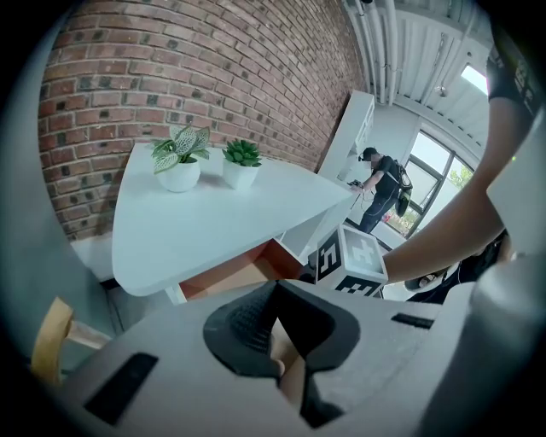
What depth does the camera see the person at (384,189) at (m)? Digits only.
1.38

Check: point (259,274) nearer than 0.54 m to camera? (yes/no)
yes

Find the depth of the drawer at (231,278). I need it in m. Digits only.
0.33

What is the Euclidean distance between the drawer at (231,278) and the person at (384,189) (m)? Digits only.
1.97

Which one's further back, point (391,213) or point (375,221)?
point (391,213)

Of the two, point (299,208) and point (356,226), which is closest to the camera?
point (299,208)

